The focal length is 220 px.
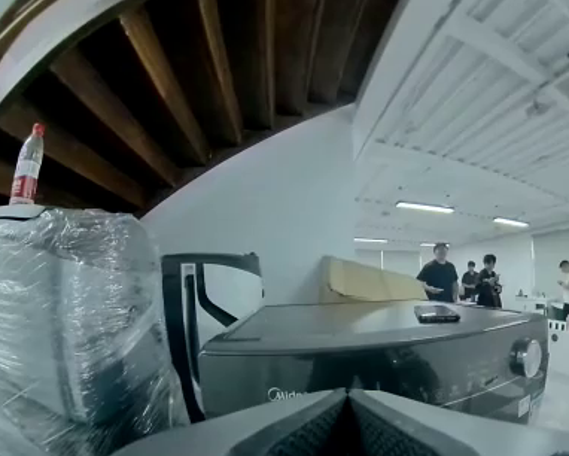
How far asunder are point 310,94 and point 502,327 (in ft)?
6.229

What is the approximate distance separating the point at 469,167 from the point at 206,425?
3587 mm

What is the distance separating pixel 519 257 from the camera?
3253 millimetres

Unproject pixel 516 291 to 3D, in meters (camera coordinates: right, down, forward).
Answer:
(4.789, 1.078, 3.017)

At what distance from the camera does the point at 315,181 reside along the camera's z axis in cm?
174.9

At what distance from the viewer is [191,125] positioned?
134.0cm

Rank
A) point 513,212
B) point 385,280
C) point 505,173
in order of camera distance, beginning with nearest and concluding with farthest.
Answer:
point 385,280
point 505,173
point 513,212

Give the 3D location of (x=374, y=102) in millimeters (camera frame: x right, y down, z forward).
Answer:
(650, -1028, 1646)

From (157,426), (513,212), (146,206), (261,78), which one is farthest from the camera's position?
(513,212)

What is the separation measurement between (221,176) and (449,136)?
237.2 centimetres

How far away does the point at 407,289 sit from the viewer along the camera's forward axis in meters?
0.979

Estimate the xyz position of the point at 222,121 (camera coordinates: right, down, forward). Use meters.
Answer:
(-0.396, -0.666, 1.432)

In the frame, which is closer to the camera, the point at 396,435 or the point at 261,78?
the point at 396,435

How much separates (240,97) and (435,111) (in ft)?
5.739

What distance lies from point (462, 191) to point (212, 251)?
3.826 meters

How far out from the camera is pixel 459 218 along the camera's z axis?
373.1 cm

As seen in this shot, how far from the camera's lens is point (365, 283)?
3.235ft

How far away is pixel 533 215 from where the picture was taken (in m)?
3.089

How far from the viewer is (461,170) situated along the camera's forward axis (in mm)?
2580

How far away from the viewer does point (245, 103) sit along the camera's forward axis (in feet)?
4.865

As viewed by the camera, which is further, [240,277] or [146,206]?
[146,206]

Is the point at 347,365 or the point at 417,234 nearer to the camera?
the point at 347,365

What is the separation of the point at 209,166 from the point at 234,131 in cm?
30.5
